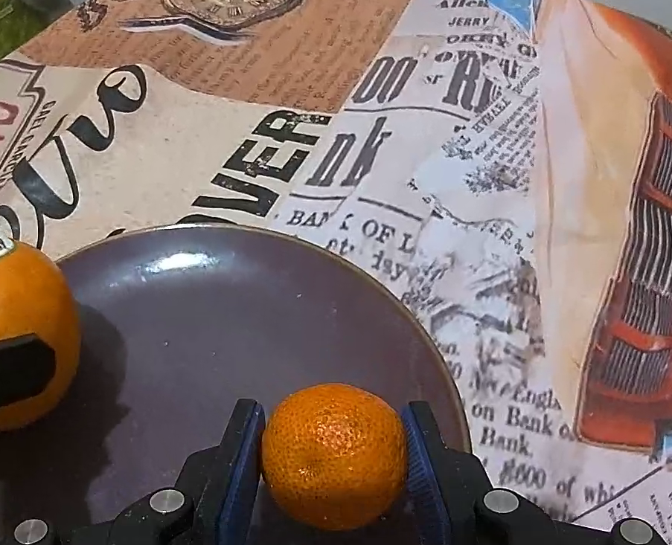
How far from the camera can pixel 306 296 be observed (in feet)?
0.568

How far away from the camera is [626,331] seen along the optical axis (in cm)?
16.0

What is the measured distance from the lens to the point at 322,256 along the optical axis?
0.185m

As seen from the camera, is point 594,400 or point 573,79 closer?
point 594,400

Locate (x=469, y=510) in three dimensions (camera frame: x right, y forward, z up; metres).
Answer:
(0.024, 0.071, -0.042)

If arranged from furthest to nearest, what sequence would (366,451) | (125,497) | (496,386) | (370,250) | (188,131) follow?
(188,131), (370,250), (496,386), (125,497), (366,451)

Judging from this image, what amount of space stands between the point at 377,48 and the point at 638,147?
0.616 feet

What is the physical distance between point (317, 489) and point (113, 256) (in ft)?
0.455

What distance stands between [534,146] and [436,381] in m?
0.145

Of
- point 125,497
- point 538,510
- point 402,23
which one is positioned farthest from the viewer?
point 402,23

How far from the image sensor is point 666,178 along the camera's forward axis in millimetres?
201

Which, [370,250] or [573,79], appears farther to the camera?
[573,79]

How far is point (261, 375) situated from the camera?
0.158 meters

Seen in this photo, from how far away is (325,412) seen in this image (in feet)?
0.337

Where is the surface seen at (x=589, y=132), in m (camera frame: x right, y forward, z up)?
(0.139, 0.218, 0.079)

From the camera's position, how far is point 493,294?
17.6 centimetres

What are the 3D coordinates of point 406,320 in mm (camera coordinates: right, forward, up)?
(25, 164, -17)

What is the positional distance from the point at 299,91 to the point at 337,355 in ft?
0.628

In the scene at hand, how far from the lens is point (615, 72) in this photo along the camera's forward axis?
0.244 metres

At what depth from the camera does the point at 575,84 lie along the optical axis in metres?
0.242

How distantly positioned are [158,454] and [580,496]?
0.142 m

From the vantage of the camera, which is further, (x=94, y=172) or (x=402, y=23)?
(x=402, y=23)

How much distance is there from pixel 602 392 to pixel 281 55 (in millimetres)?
291
